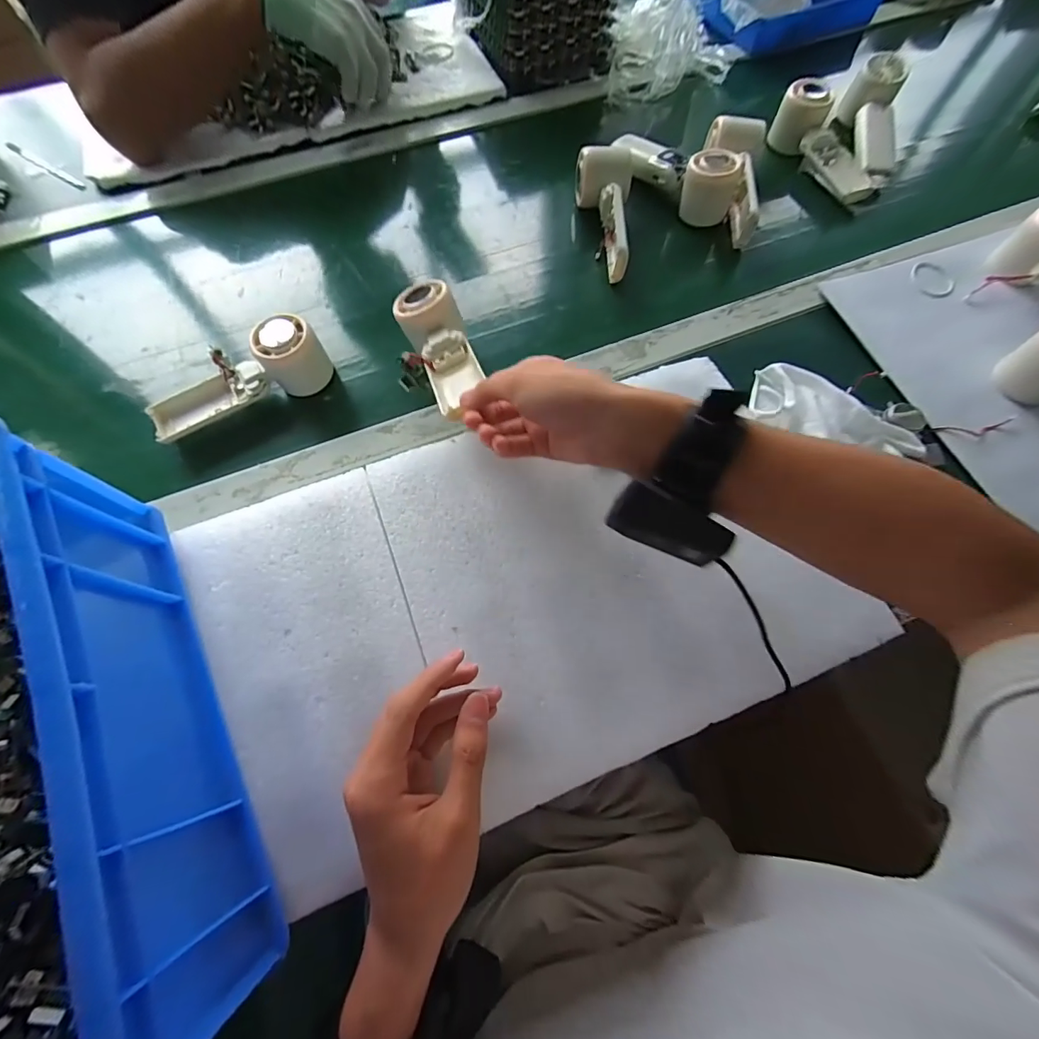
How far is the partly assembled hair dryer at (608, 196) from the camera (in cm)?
50.7
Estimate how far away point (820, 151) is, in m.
0.529
